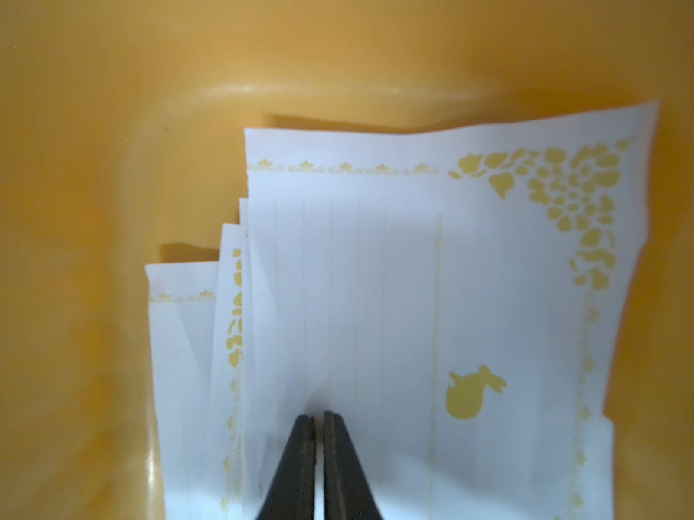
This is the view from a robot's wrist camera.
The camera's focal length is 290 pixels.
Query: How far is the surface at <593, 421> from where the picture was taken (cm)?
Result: 9.8
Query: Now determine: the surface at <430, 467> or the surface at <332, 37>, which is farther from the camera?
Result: surface at <430, 467>
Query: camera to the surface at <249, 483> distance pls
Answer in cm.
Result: 9.5
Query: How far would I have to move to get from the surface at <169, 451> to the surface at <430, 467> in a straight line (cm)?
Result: 8.8
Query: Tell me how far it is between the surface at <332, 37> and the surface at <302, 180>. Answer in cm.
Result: 3.5
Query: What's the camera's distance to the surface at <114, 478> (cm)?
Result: 9.0
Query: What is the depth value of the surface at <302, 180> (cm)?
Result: 8.9
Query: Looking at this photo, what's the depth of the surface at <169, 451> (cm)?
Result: 9.4
